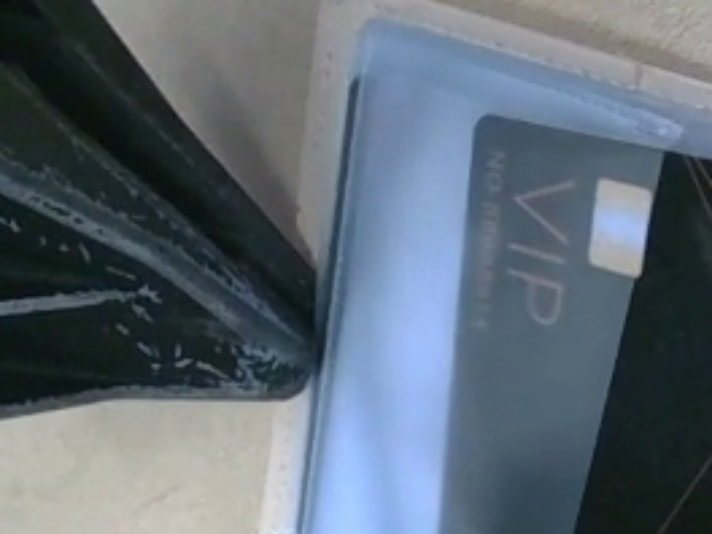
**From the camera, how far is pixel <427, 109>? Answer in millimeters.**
174 millimeters

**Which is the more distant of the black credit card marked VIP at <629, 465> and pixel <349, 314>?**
pixel <349, 314>

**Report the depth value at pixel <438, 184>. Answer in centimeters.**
17.1 centimeters

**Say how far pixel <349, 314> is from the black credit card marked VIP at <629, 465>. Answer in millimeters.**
60 millimeters

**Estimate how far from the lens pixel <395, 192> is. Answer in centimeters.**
18.0 centimeters

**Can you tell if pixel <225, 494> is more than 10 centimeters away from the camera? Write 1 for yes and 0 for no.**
1

